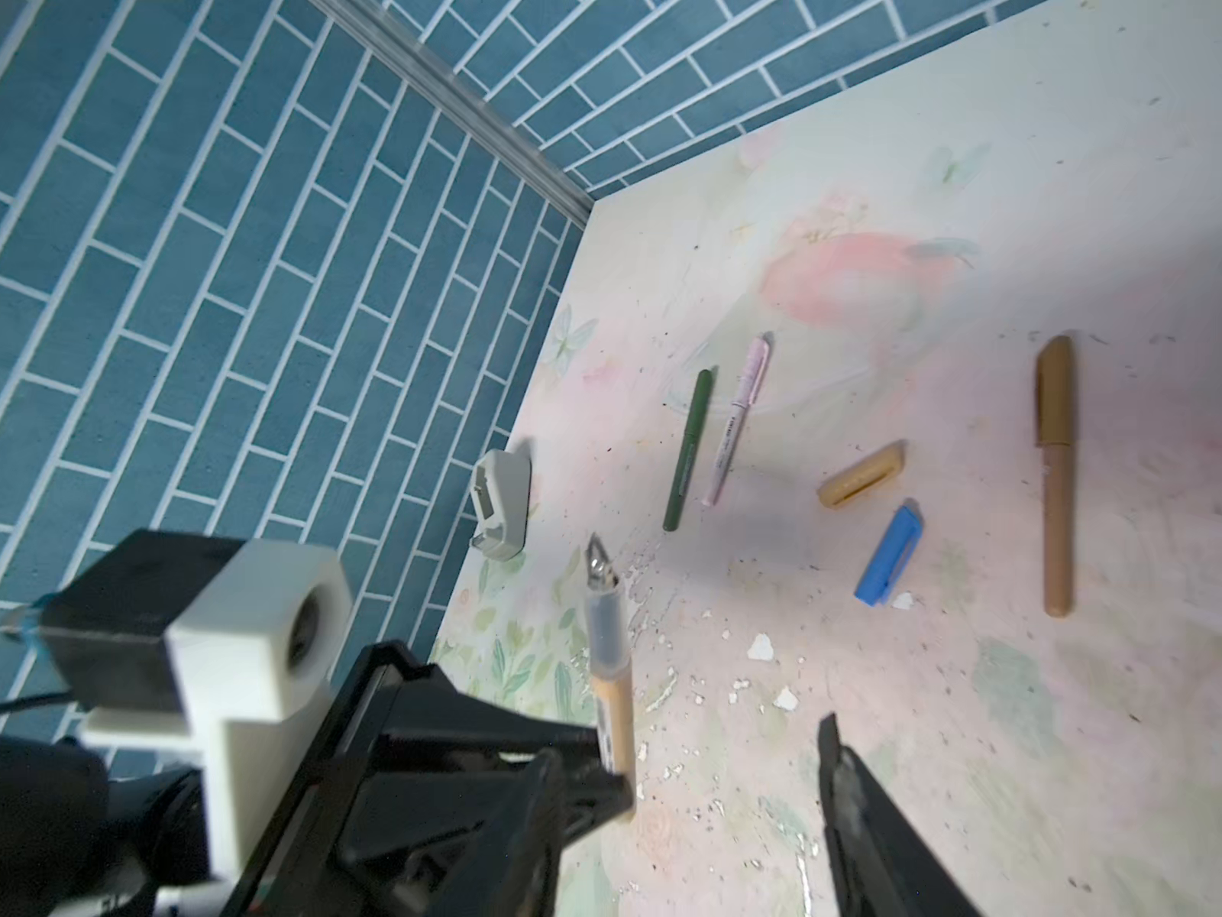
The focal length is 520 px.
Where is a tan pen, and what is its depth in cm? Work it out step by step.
Position in the image: (1057, 358)
Edge pixels: (1054, 338), (1059, 617)
Size in the image = sqrt((1059 - 1054)^2 + (617 - 338)^2) = 279 px
Real size ≈ 13.8 cm
Distance from the camera = focal length * real size / size in the image = 520 * 13.8 / 279 = 25.7 cm
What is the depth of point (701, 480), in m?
0.440
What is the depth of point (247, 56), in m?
0.534
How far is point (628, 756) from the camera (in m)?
0.157
